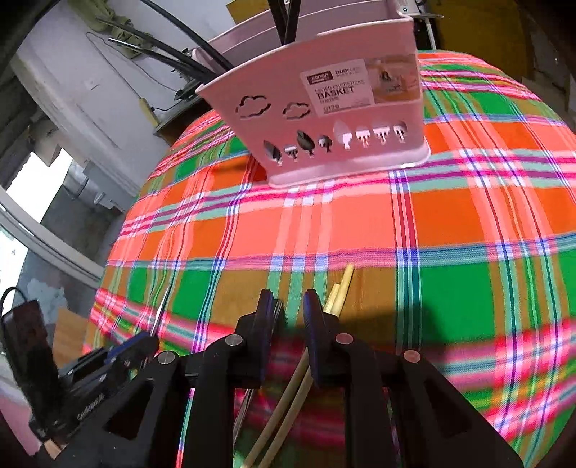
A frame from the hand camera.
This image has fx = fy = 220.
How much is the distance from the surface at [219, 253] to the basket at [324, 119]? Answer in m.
Approx. 0.133 m
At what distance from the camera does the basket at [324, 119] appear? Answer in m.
Approx. 0.129 m
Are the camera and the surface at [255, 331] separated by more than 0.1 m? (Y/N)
N
